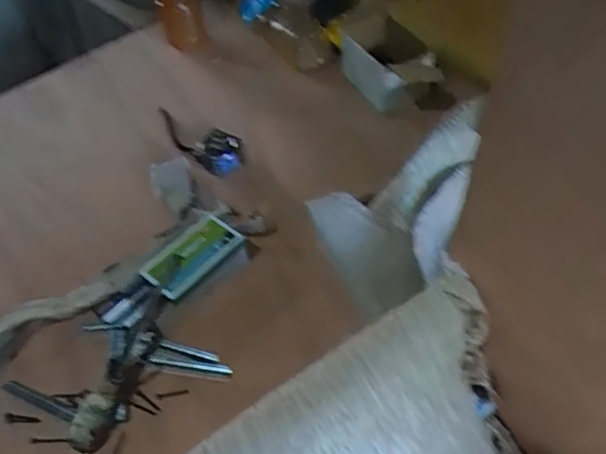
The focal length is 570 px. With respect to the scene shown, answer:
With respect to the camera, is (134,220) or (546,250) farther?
(134,220)

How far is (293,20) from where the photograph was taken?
105.7 centimetres

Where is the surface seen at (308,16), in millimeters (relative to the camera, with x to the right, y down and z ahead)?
(10, -396, 1077)

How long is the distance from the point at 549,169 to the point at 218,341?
1.486 feet

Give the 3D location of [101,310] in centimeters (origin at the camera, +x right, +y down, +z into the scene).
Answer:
(-24.9, 10.3, 71.0)

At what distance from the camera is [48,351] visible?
694 millimetres

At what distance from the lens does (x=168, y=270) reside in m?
0.707

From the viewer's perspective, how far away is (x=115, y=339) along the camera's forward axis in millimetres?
702

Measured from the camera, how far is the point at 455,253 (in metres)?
0.454

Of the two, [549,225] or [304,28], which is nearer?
[549,225]

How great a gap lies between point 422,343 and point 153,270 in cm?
38.4

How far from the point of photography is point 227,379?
655 mm

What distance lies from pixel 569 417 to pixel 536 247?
0.143 metres

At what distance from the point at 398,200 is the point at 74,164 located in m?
0.729

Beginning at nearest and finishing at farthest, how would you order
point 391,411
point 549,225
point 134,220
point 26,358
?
point 549,225 < point 391,411 < point 26,358 < point 134,220

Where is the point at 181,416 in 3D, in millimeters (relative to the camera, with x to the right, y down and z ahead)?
(-136, 212, 641)

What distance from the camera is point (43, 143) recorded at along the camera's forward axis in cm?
111.4

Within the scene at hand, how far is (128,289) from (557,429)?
0.492 m

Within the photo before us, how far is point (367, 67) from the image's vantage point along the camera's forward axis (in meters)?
0.885

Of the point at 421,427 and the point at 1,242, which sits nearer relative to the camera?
the point at 421,427

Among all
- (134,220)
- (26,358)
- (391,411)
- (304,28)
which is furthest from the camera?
(304,28)

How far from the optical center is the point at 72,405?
652mm

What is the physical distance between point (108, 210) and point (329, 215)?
14.71 inches
